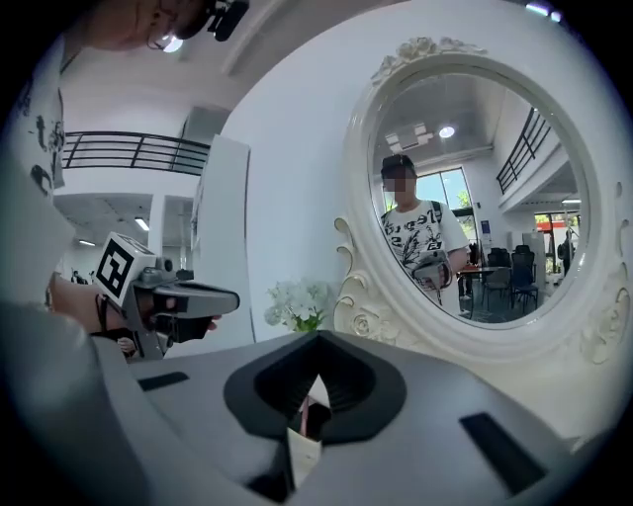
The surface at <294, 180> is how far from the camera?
Maybe 498 millimetres.
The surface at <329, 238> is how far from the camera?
Maybe 402 millimetres.
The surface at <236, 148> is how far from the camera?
Maybe 769 millimetres.
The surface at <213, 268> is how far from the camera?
Maybe 677 millimetres.
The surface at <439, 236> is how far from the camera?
Maybe 220 millimetres.
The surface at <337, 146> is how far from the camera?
Maybe 362 millimetres.
